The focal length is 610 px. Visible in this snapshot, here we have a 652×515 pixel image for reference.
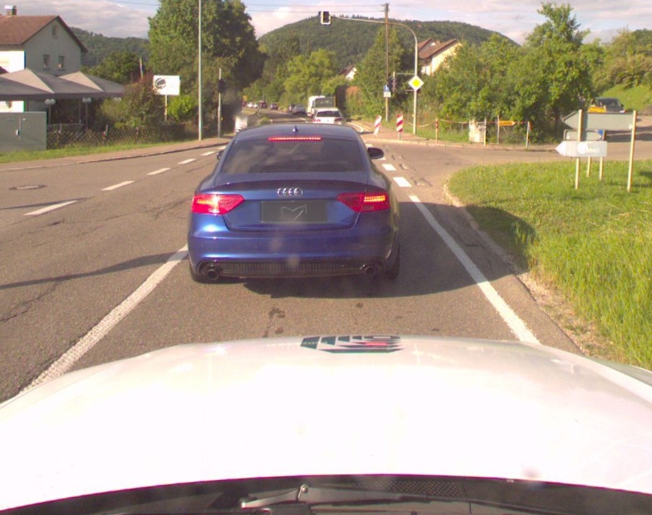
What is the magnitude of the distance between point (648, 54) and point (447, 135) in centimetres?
6056

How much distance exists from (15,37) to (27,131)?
99.1 ft

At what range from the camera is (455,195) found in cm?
966

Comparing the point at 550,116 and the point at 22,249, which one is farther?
the point at 550,116

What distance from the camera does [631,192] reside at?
11491 mm

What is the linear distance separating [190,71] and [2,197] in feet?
119

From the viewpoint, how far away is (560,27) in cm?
2603

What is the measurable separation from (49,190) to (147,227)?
244 inches

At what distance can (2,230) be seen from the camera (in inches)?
336

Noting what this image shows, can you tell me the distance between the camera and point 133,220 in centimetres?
880

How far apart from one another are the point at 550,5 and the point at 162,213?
2373cm

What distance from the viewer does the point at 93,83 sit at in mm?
35645

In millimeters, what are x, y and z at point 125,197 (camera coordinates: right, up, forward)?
(-3666, 1112, 11313)

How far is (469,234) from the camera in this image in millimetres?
7513

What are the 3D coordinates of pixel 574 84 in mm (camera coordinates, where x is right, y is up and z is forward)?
(11364, 7636, 26363)

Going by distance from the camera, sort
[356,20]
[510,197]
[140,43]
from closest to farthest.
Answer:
[510,197]
[356,20]
[140,43]

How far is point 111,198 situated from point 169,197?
1071mm

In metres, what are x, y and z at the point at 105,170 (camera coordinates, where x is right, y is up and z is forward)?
(-6.14, 2.42, 17.08)

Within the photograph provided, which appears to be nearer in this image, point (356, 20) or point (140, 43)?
point (356, 20)

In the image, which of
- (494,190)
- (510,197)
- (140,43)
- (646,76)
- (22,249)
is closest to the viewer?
(22,249)

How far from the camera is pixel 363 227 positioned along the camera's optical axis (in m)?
4.77

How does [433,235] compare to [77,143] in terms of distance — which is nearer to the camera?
[433,235]

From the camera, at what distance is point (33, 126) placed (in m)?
23.3
